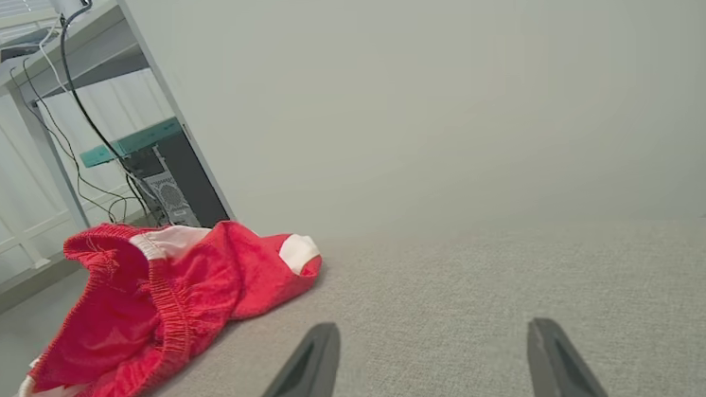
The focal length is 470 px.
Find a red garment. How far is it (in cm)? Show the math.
Location: (181, 277)
Edges: (93, 227), (186, 365)
Apparent size = √((186 - 93)² + (365 - 227)²) = 166 px
Physical size ≈ 12.5 cm
Distance = focal length × physical size / apparent size = 470 × 12.5 / 166 = 35.4 cm
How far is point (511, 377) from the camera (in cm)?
22.7
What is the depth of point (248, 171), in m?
1.005
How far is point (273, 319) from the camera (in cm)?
36.3
